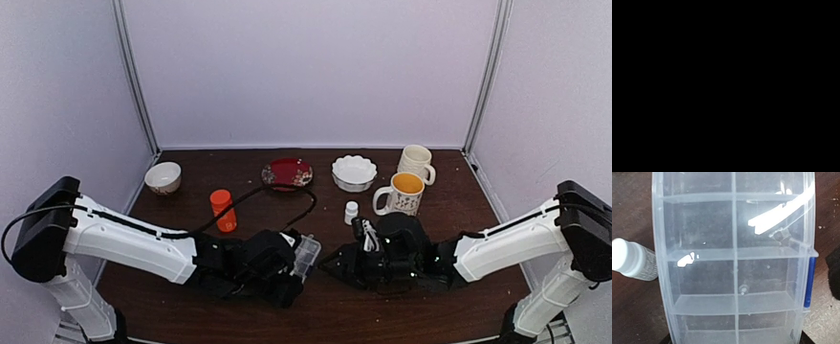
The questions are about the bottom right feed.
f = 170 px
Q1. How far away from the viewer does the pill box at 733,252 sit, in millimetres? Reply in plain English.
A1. Looking through the camera, the pill box at 733,252 is about 67 millimetres away.

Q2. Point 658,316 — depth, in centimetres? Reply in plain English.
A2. Point 658,316 has a depth from the camera of 16.9 centimetres.

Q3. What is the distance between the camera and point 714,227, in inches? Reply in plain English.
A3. In camera coordinates, point 714,227 has a depth of 2.6 inches.

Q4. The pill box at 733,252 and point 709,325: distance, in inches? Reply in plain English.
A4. The distance from the pill box at 733,252 to point 709,325 is 1.4 inches.

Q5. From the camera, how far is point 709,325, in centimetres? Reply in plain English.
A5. The camera is separated from point 709,325 by 7.5 centimetres.

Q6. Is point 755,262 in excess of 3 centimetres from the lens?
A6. Yes

